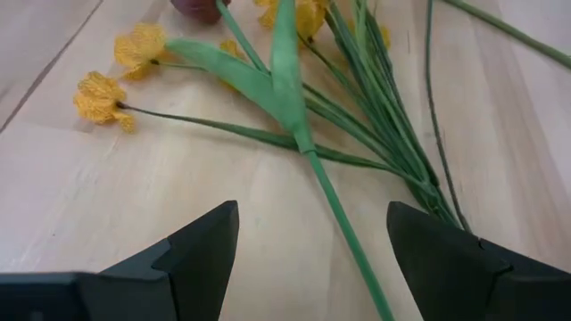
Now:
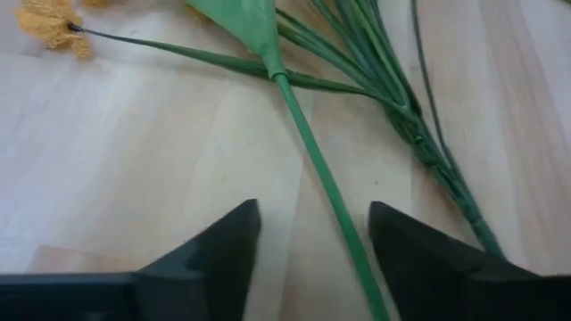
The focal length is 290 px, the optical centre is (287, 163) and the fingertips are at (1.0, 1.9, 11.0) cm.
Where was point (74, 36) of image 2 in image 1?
[123, 115]
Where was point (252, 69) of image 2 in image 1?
[280, 144]
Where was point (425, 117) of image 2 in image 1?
[441, 186]
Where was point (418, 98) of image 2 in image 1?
[435, 169]
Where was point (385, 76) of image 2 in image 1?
[405, 150]
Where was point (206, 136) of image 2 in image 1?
[244, 206]
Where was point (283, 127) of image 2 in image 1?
[312, 199]
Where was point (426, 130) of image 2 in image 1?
[443, 200]
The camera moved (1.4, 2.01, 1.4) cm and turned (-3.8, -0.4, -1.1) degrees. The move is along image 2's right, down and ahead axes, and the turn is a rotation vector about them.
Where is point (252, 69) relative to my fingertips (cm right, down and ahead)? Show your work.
Match in image 1: (280, 144)
Lens distortion: small
Without the rotation = (280, 144) rotated by (3.8, 0.4, 1.1) degrees = (283, 124)
Shift in y = 124 - 69 = 55 px
Pixels from centre = 124 - 163 = -39 px
Depth = (focal length * move down - pixels from centre * move ahead) / shift = (290 * 2.01 - (-39) * 1.4) / 55 = (582.9 - (-54.6)) / 55 = 637.5 / 55 = 11.6 cm
Right of the camera = (x - centre x) * depth / focal length = (252 - 287) * 11.6 / 290 = -1.4 cm
Down from the camera = (y - centre y) * depth / focal length = (69 - 163) * 11.6 / 290 = -3.8 cm
Offset = (right, down, depth) - fingertips = (-1.4, -3.8, 11.6) - (1.0, 1.9, 11.0) = (-2.4, -5.7, 0.6) cm
Between the fingers? no
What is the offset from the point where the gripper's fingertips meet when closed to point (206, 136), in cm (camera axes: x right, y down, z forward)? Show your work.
Match in image 1: (244, 206)
Lens distortion: small
Without the rotation = (244, 206) rotated by (3.8, 0.4, 1.1) degrees = (246, 186)
Shift in y = 186 - 136 = 50 px
Pixels from centre = 186 - 163 = 23 px
Depth = (focal length * move down - pixels from centre * move ahead) / shift = (290 * 2.01 - 23 * 1.4) / 50 = (582.9 - 32.2) / 50 = 550.7 / 50 = 11.0 cm
Right of the camera = (x - centre x) * depth / focal length = (206 - 287) * 11.0 / 290 = -3.1 cm
Down from the camera = (y - centre y) * depth / focal length = (136 - 163) * 11.0 / 290 = -1.0 cm
Offset = (right, down, depth) - fingertips = (-3.1, -1.0, 11.0) - (1.0, 1.9, 11.0) = (-4.1, -2.9, 0.0) cm
Between the fingers? no
